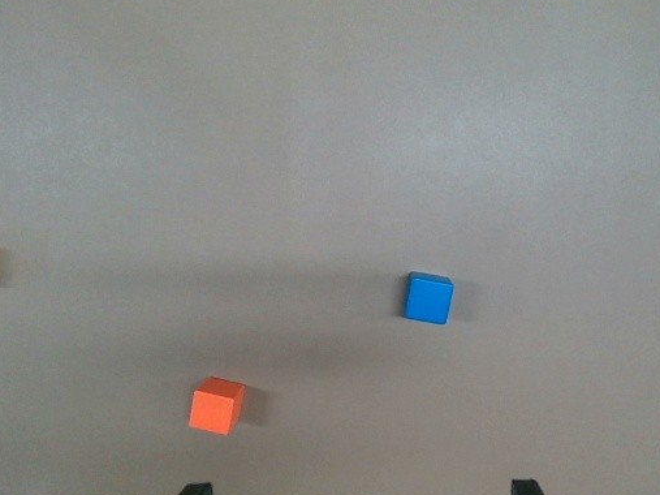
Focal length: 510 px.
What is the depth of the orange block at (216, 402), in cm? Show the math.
True span ≈ 6.5 cm
Endpoints: (210, 430), (222, 379)
Apparent span = √((222 − 210)² + (430 − 379)²) = 52 px
Distance = focal length × true span / apparent span = 510 × 6.5 / 52 = 63.8 cm
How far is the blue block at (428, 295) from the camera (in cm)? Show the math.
True span ≈ 5.3 cm
Endpoints: (425, 320), (432, 275)
Apparent span = √((432 − 425)² + (320 − 275)²) = 46 px
Distance = focal length × true span / apparent span = 510 × 5.3 / 46 = 58.8 cm
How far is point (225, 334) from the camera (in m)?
0.65
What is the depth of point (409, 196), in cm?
60.9
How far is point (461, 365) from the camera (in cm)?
65.5
